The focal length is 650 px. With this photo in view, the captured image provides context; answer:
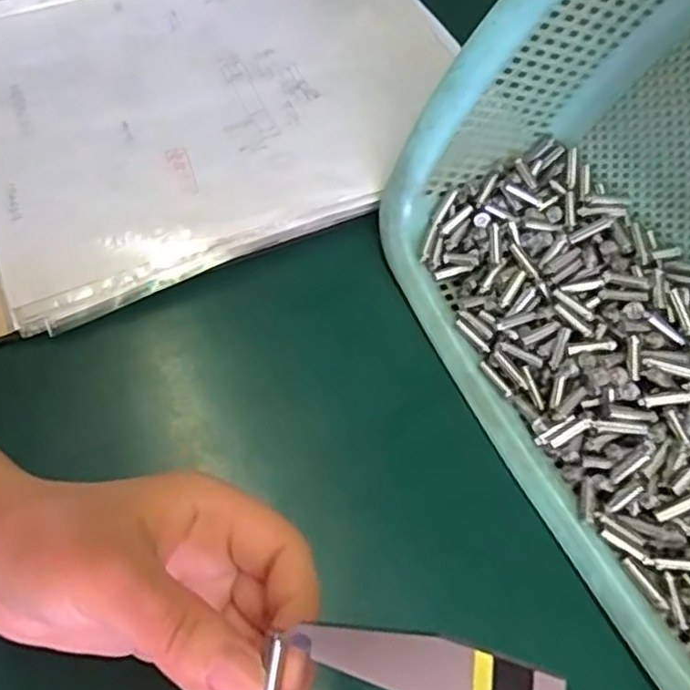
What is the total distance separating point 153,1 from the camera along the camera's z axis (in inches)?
15.20

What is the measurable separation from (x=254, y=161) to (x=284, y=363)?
11.4cm

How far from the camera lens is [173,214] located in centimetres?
33.2

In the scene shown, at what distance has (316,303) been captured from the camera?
0.36 m

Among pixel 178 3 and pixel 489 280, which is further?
pixel 178 3

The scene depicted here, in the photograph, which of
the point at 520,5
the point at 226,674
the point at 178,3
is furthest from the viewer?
the point at 178,3

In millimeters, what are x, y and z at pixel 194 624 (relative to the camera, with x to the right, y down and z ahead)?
(-44, 75, 190)

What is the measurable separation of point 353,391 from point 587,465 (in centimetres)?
10.9

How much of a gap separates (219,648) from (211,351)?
0.555 ft

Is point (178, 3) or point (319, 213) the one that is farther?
point (178, 3)

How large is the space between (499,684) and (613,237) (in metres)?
0.23

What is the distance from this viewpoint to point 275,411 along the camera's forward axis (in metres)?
0.34

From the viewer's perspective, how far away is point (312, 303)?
0.35 meters

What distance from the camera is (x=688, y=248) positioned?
326 millimetres

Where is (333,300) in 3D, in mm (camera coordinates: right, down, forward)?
(-9, -26, 358)

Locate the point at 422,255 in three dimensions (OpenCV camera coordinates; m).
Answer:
(0.038, -0.050, 0.351)

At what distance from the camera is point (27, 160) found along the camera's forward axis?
0.33 metres

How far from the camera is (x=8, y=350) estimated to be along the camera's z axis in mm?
307

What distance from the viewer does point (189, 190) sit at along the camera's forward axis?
33.8 centimetres

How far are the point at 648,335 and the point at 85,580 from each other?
0.26m

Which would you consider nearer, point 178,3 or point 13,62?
point 13,62

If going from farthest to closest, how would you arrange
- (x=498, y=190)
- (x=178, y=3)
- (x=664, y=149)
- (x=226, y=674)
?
(x=178, y=3)
(x=498, y=190)
(x=664, y=149)
(x=226, y=674)
